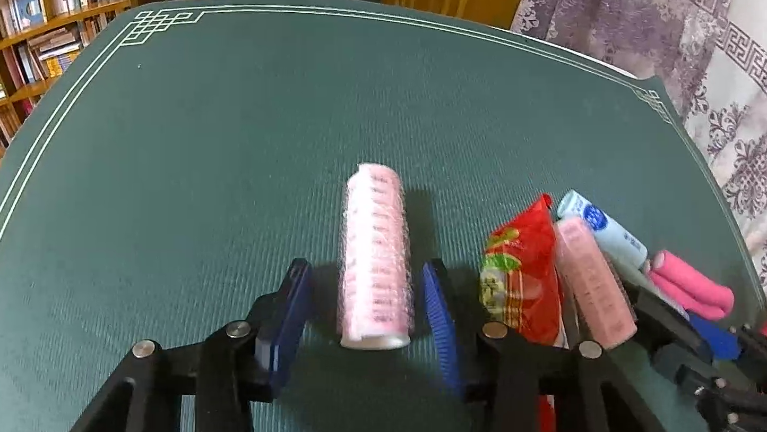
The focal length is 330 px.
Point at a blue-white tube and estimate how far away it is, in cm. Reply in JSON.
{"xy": [602, 225], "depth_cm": 15.0}
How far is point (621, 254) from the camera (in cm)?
14.2
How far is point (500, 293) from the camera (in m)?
0.117
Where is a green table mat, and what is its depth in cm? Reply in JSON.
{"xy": [204, 182], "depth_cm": 14.7}
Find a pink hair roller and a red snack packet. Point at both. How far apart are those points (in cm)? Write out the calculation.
Pink hair roller: pixel (376, 262), depth ≈ 11.1 cm
Red snack packet: pixel (522, 283), depth ≈ 11.5 cm
Offset across the image ≈ 6.0 cm
Depth offset = 11.5 - 11.1 = 0.4 cm
Straight-line distance = √(offset across the image² + depth offset²) = √(6.0² + 0.4²) = 6.0 cm
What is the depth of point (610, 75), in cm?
35.2
